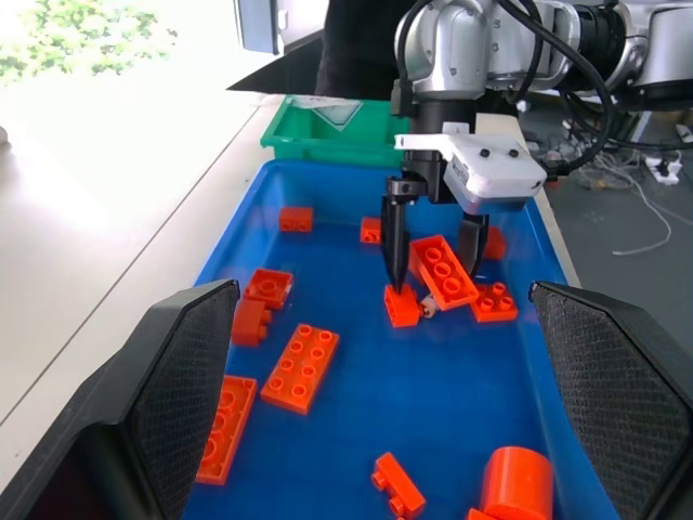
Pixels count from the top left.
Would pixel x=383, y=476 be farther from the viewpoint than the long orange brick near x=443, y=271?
no

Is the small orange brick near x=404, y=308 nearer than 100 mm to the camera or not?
no

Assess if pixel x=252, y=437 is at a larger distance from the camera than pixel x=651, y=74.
no

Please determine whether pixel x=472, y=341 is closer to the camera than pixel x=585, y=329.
no

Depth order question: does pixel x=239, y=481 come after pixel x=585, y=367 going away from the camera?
yes

